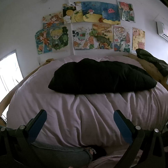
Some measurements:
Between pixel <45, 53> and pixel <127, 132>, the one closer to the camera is pixel <127, 132>.
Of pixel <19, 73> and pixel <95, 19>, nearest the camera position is pixel <95, 19>.
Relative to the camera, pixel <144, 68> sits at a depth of 57cm.
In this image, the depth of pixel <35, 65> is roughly 100cm.
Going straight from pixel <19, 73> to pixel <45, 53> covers 68cm.
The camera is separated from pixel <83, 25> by 73cm.
